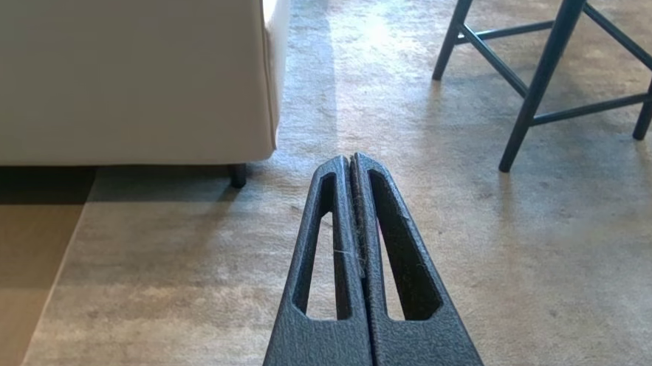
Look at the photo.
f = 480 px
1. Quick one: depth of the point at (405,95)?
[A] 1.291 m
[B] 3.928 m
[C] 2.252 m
A
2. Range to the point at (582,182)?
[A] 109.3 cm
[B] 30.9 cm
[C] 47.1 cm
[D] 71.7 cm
A
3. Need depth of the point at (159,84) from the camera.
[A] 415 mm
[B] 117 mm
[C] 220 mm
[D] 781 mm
D
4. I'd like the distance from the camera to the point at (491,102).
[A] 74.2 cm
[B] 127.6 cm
B
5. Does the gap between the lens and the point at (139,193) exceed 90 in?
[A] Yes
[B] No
B
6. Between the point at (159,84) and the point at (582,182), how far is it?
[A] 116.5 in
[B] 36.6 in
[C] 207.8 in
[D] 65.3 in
B
